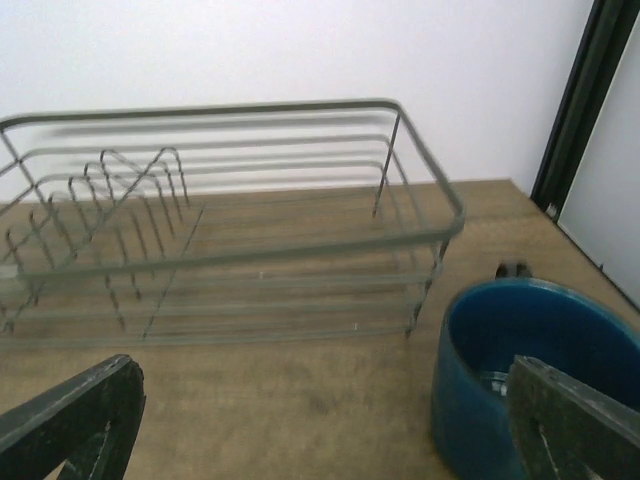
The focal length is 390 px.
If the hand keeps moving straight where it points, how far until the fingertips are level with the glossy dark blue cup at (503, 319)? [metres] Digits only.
0.114
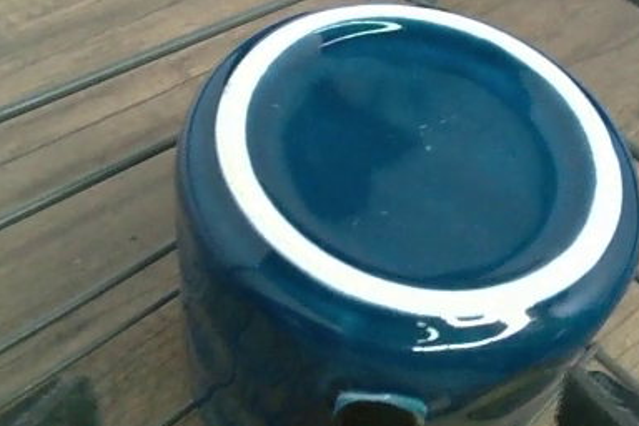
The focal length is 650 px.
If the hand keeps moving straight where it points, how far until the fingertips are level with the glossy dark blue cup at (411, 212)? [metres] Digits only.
0.020
